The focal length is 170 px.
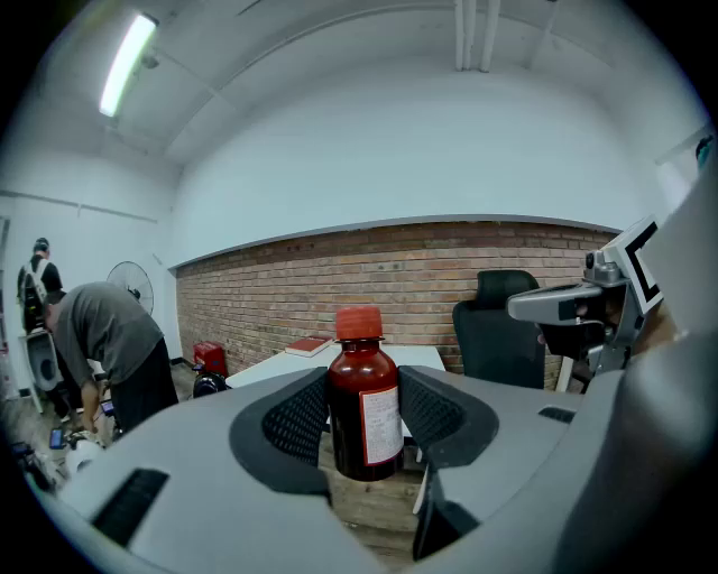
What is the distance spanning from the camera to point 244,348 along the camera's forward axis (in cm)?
122.8

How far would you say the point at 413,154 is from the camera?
0.731 m

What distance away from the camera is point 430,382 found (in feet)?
0.226

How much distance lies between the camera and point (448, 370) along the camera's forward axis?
0.826 m

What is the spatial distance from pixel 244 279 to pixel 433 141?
1.606 meters

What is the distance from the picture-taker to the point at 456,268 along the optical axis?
828mm

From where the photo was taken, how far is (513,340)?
576 millimetres

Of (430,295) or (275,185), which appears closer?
(430,295)

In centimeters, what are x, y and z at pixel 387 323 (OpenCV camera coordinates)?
(15.6, 20.7, 92.3)

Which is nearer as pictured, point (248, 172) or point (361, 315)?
point (361, 315)

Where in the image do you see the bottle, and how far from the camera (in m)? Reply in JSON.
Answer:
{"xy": [365, 406], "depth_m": 0.078}

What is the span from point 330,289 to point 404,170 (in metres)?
0.778

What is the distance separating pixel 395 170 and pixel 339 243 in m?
0.515

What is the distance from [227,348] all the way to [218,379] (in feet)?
1.084

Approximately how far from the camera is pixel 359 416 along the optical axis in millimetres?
78

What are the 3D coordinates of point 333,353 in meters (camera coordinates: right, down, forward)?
(-0.128, 0.336, 0.804)

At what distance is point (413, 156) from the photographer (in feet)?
2.401

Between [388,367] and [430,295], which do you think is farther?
[430,295]
